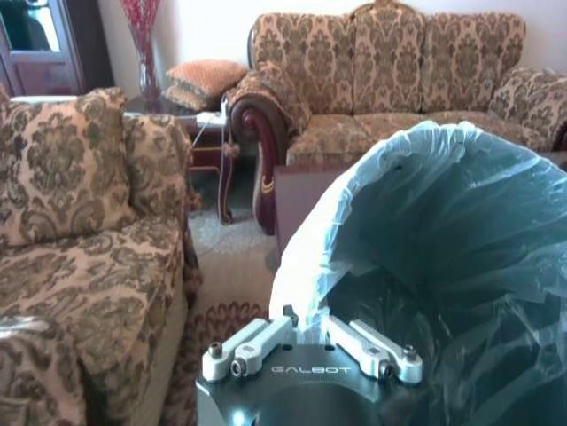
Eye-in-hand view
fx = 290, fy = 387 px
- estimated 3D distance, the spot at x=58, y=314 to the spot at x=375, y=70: 6.9 ft
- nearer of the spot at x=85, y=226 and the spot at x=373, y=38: the spot at x=85, y=226
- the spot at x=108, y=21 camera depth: 7.2 ft
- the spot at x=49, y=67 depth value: 6.2 ft
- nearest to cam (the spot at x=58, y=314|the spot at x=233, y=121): the spot at x=58, y=314
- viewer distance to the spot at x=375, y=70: 7.0 ft
